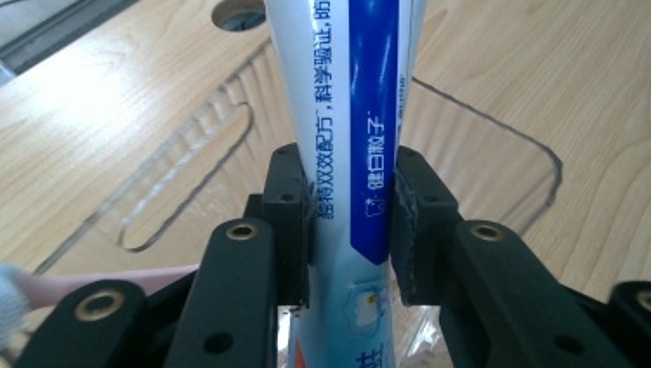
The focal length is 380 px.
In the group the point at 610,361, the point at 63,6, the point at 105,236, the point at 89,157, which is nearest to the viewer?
the point at 610,361

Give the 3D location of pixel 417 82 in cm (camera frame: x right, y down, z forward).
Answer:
(6.4, -7.1, 26.1)

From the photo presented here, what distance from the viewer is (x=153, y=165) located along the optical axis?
0.229 m

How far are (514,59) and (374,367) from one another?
250 millimetres

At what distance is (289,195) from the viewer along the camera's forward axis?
82 millimetres

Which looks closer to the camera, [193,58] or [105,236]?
[105,236]

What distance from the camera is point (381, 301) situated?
9.4 cm

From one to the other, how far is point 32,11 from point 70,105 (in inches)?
57.49

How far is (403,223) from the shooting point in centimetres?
8.4

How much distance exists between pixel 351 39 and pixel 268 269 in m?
0.049

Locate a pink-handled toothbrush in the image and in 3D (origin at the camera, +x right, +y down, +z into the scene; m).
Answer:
(4, 299), at (-0.056, 0.020, 0.063)

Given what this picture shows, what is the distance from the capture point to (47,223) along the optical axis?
211mm

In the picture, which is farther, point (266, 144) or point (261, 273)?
point (266, 144)

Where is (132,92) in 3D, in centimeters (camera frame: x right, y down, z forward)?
(-13.6, -6.4, 26.0)

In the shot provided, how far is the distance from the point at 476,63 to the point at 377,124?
220mm

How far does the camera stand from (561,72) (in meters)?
0.261

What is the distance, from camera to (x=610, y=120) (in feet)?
0.783

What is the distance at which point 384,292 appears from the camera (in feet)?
0.311
